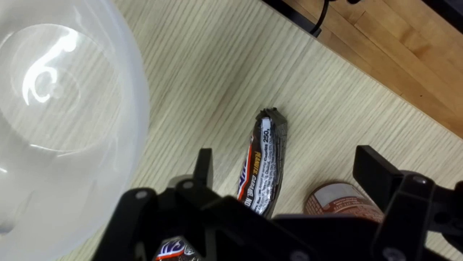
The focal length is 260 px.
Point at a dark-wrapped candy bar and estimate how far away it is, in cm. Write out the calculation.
Pixel: (260, 163)
Edge pixels: (246, 156), (283, 166)
Size in pixels = sqrt((283 - 246)**2 + (166 - 156)**2) = 38 px
True size ~ 3.1 cm
Depth = focal length * true size / size in pixels = 260 * 3.1 / 38 = 21.2 cm
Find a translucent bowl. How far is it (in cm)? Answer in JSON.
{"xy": [135, 108], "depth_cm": 15.0}
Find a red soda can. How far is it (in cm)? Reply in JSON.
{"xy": [340, 201], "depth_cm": 20.2}
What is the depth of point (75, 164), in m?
0.232
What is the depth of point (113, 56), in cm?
21.3
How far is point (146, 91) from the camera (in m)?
0.158
